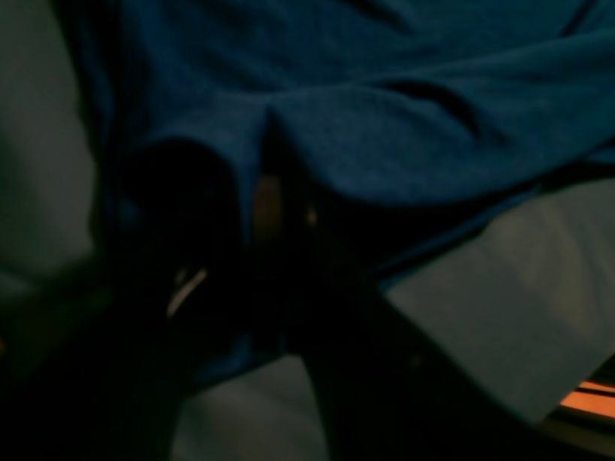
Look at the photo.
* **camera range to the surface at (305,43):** 217 millimeters
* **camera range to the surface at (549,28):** 291 millimeters
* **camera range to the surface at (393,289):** 213 millimeters
